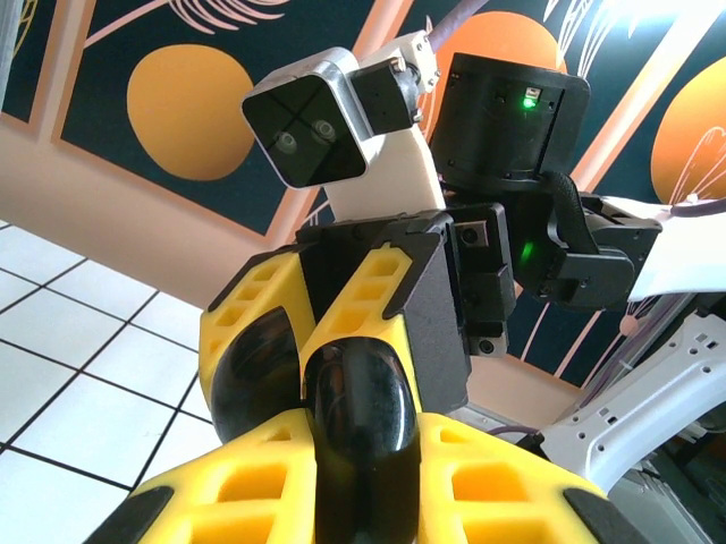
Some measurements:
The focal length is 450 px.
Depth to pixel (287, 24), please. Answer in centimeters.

56.5

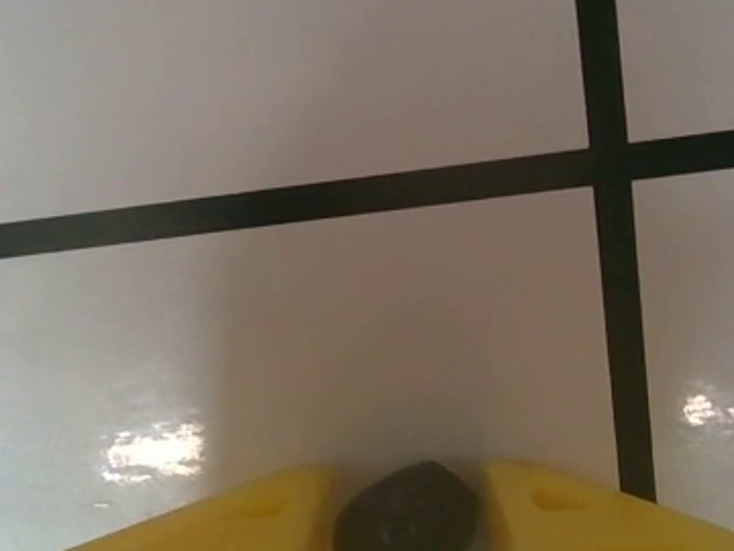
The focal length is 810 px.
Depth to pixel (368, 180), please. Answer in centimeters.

8.5

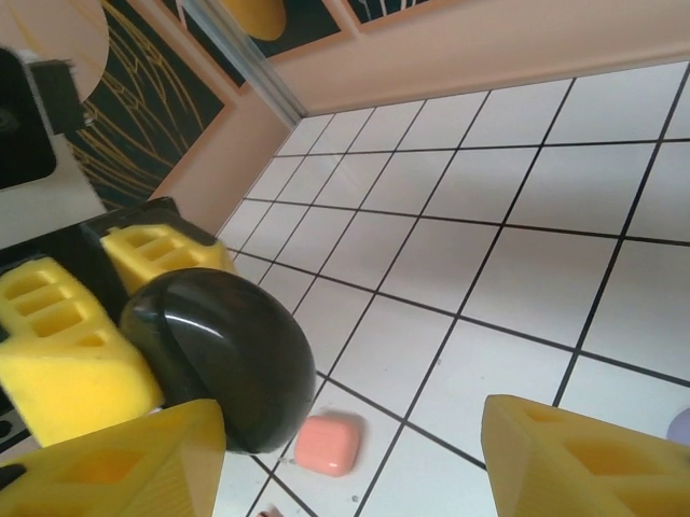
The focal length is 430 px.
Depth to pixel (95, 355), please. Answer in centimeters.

9.3

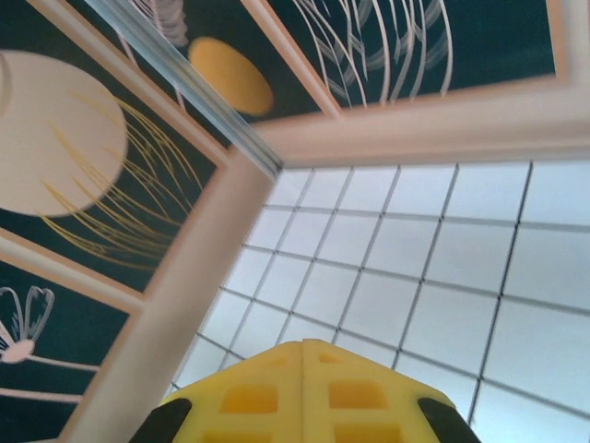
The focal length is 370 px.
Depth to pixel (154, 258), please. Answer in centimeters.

72.1

